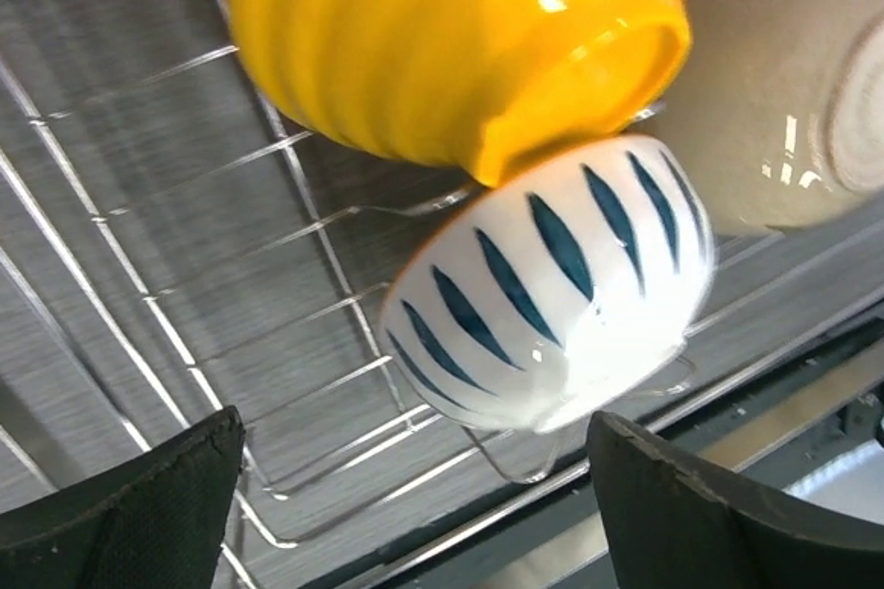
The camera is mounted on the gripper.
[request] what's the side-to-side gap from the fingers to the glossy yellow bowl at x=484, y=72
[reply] 1.3 cm right
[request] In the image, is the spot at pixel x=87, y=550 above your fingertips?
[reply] no
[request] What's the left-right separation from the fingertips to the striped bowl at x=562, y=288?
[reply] 3.5 cm right
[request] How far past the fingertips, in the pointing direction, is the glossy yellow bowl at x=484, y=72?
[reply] about 3.0 cm
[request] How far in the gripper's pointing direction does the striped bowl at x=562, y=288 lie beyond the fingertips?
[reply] about 2.2 cm
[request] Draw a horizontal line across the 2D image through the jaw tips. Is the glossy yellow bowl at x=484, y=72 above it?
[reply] yes
